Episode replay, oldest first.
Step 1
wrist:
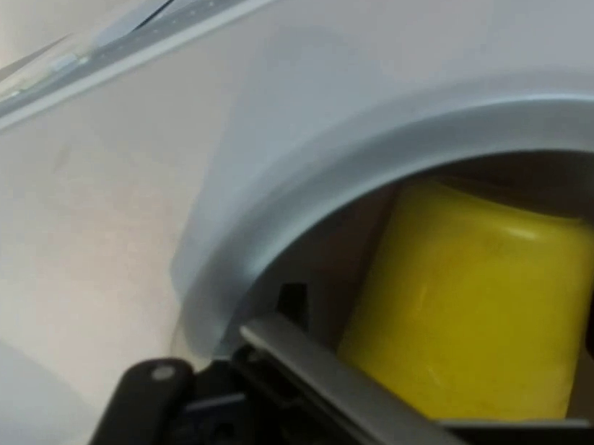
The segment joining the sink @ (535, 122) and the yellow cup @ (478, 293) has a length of 4.5 centimetres.
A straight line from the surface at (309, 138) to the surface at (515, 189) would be 5.8 centimetres long.
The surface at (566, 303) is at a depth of 12.5 centimetres.
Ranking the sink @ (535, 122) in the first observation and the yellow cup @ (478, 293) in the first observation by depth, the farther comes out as the yellow cup.
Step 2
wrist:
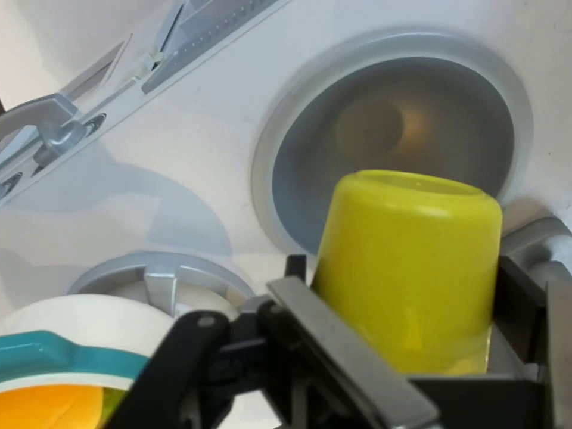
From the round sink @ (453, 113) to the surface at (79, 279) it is 24.0 centimetres.
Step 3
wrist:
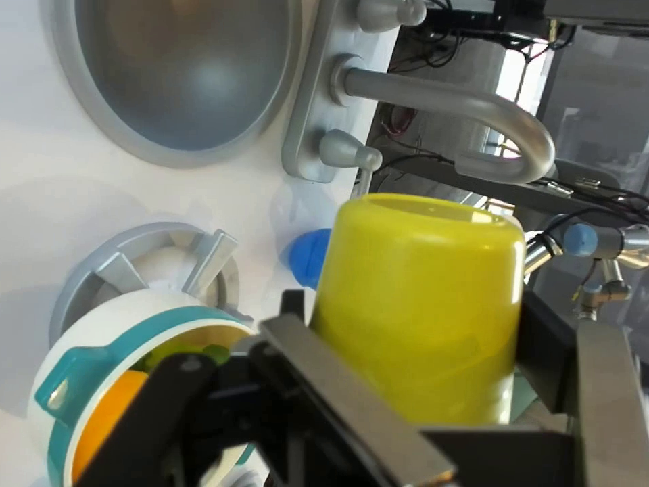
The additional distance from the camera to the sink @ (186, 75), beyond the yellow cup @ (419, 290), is 18.2 centimetres.
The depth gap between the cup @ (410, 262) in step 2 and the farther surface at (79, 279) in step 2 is 15.6 centimetres.
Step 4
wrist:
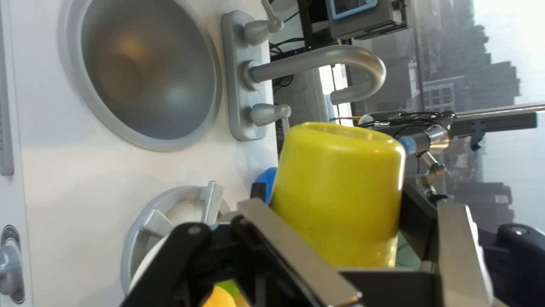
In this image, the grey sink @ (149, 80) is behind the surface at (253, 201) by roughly 17.0 centimetres.
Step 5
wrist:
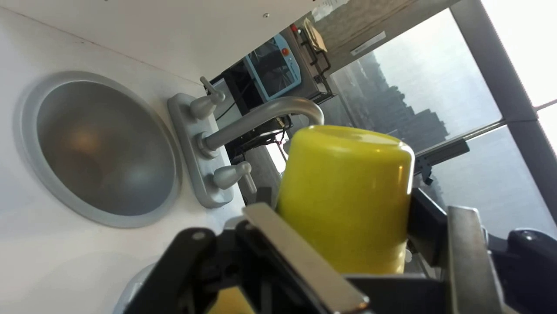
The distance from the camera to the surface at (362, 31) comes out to 228.0 centimetres.
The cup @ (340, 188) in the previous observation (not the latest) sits 11.9 centimetres from the camera.
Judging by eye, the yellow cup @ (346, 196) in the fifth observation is 12.0 centimetres from the camera.
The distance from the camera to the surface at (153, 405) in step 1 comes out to 9.4 centimetres.
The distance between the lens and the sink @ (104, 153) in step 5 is 31.3 centimetres.
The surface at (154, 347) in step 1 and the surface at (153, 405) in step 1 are 3.7 centimetres apart.
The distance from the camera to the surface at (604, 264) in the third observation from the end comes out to 191.8 centimetres.
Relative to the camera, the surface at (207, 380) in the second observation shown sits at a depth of 9.7 centimetres.
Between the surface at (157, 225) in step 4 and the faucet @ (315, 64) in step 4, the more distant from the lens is the faucet @ (315, 64) in step 4.
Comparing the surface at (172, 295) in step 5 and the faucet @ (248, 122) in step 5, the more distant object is the faucet @ (248, 122) in step 5.
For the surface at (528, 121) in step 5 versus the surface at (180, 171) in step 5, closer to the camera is the surface at (180, 171) in step 5.
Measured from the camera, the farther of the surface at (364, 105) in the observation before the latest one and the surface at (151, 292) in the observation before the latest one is the surface at (364, 105) in the observation before the latest one.
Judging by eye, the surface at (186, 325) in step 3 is 24.2 centimetres from the camera.
